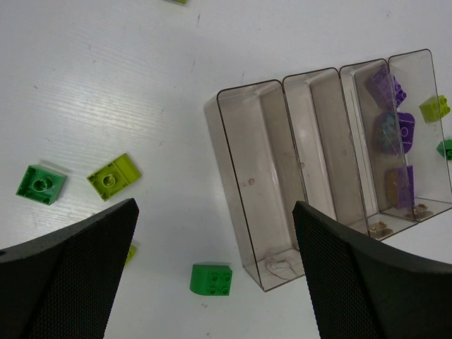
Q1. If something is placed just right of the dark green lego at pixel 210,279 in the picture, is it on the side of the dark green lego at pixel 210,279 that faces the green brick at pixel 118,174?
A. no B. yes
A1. A. no

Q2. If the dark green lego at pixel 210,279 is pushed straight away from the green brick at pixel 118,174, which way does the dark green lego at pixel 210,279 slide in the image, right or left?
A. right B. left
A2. A. right

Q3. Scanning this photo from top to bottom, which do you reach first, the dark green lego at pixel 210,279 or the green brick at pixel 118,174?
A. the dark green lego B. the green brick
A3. B. the green brick

